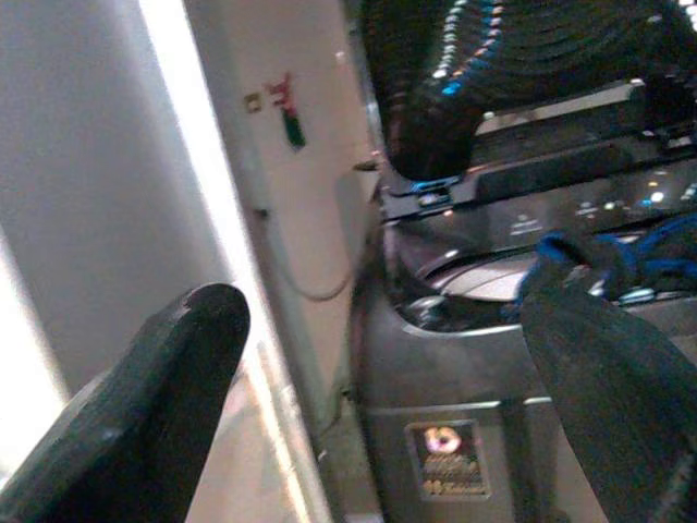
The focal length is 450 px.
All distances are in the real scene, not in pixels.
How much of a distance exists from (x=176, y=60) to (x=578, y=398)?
0.845 ft

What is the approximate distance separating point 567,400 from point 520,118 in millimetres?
631

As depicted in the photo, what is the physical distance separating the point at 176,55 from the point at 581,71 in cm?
49.8

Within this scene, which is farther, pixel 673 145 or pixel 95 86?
pixel 673 145

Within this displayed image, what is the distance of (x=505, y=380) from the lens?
0.290 metres

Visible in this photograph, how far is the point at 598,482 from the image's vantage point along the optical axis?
75mm

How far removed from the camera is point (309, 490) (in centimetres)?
30.6

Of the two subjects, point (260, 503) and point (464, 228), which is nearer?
point (260, 503)

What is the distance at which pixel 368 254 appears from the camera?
0.419 meters

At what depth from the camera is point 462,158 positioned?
0.602m

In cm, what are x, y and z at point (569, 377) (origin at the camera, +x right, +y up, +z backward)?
(4.0, -2.1, -8.3)

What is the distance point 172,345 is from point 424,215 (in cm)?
58.7

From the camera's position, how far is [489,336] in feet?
0.952

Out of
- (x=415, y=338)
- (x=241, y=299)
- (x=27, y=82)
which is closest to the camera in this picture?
(x=241, y=299)

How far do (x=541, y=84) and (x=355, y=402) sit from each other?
18.14 inches

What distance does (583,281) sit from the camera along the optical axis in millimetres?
284

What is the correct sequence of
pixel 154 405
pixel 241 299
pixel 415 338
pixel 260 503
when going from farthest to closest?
pixel 415 338
pixel 260 503
pixel 241 299
pixel 154 405

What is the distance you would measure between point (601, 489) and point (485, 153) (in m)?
0.604

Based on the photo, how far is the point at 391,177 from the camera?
2.049 feet

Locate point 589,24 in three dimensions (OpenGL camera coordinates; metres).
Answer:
(0.287, 0.298, -0.530)

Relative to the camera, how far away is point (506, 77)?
21.63 inches

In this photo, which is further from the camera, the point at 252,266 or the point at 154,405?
the point at 252,266

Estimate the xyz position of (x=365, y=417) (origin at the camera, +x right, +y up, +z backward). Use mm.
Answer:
(7, -114, -326)
